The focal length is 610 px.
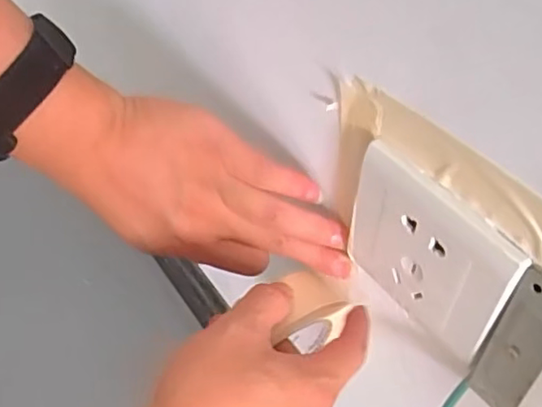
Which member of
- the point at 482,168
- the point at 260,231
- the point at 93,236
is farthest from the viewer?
the point at 93,236

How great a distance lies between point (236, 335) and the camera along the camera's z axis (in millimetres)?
266

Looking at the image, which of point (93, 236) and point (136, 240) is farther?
point (93, 236)

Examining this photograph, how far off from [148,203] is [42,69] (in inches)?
3.30

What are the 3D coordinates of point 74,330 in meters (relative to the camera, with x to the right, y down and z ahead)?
(-0.333, 0.214, 1.021)

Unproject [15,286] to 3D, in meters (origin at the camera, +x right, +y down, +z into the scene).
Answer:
(-0.431, 0.139, 1.012)

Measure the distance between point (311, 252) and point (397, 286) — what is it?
0.183ft

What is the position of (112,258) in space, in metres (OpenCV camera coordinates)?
(-0.273, 0.095, 1.040)

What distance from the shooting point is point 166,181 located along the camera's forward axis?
31.0 cm

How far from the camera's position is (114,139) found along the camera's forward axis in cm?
30.1

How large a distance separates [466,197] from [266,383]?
113 millimetres

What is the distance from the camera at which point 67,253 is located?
1020mm

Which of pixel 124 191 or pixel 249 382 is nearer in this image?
pixel 249 382

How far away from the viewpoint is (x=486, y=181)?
0.236 meters

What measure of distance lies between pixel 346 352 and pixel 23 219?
0.835 meters

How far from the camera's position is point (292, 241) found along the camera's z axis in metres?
0.334

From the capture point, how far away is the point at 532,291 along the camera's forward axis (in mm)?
238

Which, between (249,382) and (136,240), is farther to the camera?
(136,240)

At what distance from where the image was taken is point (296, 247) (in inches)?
13.32

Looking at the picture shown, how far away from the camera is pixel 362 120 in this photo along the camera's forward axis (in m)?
0.285

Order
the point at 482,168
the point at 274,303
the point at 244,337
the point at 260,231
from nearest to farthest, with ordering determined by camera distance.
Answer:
the point at 482,168 < the point at 244,337 < the point at 274,303 < the point at 260,231

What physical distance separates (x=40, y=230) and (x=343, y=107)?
2.748 feet

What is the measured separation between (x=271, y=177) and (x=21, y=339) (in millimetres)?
830
